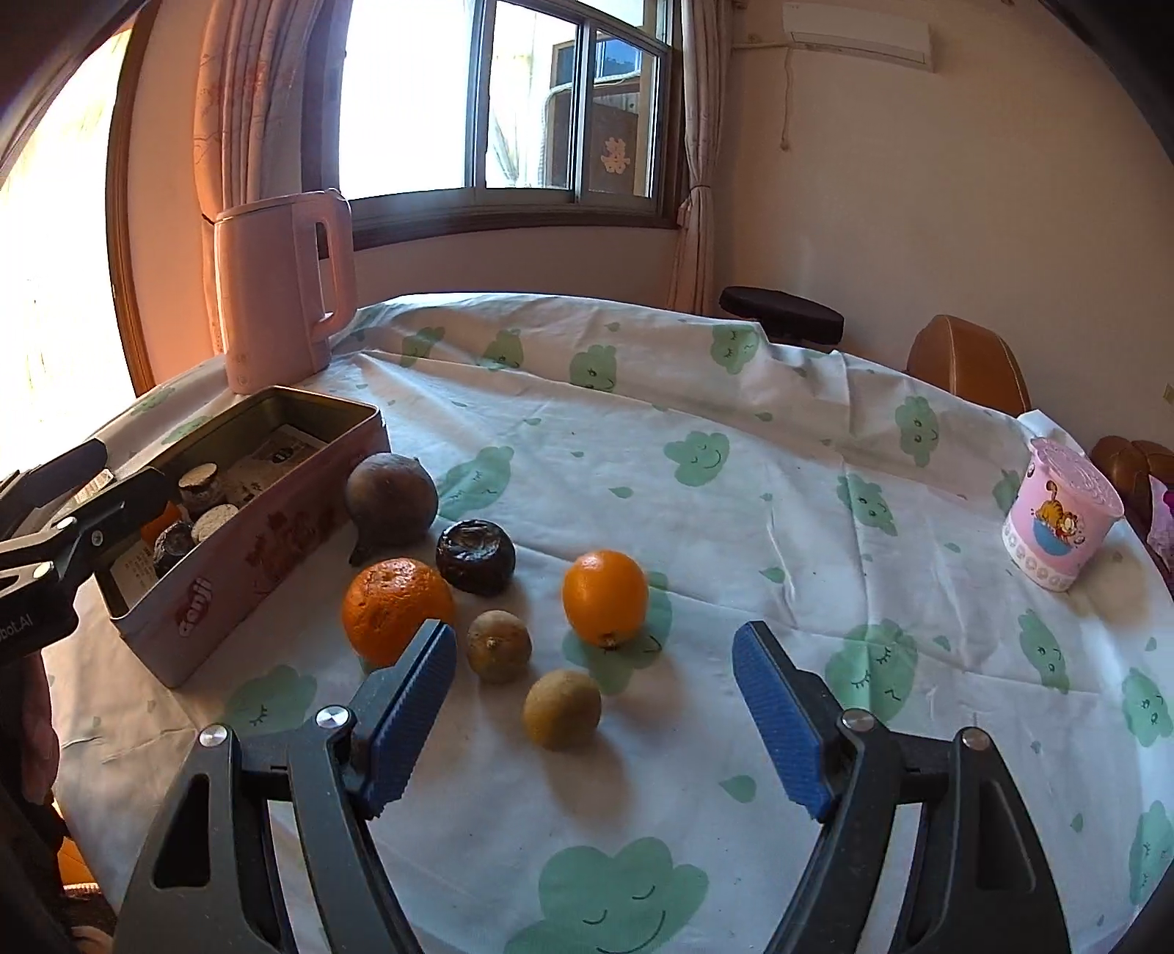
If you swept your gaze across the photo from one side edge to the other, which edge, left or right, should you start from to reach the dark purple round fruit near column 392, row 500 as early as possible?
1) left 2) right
1)
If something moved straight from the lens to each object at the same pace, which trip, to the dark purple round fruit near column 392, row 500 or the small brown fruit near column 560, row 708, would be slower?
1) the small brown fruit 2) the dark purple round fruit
2)
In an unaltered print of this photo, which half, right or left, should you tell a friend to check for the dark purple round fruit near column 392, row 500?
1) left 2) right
1)
